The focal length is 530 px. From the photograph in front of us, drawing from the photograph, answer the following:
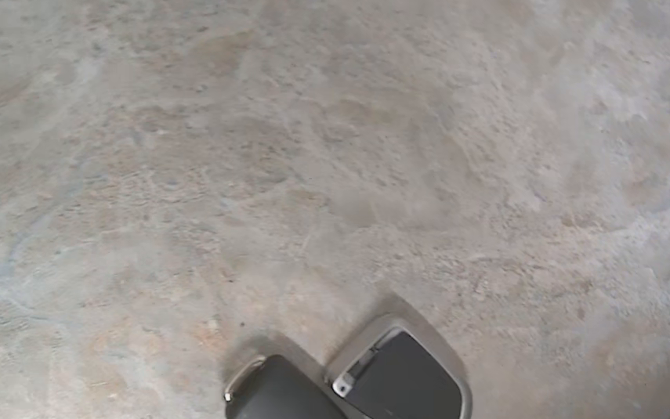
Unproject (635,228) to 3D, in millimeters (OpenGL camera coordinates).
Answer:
(150, -11, -270)

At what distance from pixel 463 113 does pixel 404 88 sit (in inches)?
1.15

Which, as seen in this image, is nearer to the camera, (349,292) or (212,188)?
(212,188)

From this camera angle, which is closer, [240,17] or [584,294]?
[240,17]

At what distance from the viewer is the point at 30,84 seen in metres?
0.171

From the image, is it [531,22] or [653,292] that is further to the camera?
[653,292]

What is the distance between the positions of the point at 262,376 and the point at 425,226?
0.091 meters

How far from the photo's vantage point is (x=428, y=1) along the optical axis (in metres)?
0.221

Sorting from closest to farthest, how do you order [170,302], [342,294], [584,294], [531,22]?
1. [170,302]
2. [342,294]
3. [531,22]
4. [584,294]

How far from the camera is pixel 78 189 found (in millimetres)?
177

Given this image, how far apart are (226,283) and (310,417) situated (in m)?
0.058

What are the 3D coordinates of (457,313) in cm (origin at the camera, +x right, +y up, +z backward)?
(5.4, -4.5, -23.5)

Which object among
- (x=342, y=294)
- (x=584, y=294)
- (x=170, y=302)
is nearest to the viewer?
(x=170, y=302)

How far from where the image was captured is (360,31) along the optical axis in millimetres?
211

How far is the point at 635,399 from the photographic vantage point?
0.921ft

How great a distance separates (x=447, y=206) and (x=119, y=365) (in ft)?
0.476

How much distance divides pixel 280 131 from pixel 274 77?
0.060 feet

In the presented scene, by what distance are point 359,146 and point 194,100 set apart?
6.5 cm

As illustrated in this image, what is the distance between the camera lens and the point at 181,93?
0.618ft

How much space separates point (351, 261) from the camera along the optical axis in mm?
215

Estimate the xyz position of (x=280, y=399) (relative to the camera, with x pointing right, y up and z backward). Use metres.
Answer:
(-0.021, -0.068, -0.191)

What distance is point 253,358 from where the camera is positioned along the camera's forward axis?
19.3 cm

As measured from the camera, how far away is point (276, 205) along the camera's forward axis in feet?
0.665
